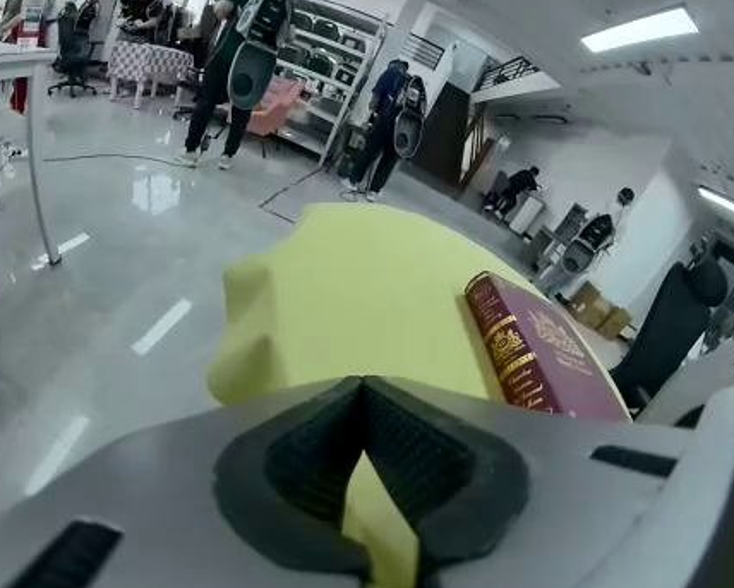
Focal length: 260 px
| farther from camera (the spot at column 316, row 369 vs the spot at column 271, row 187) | The spot at column 271, row 187 |
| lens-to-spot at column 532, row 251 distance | 3.54 m |
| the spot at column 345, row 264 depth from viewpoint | 0.26 m |
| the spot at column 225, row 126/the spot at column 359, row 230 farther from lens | The spot at column 225, row 126 |
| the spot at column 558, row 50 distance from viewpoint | 1.92 m |
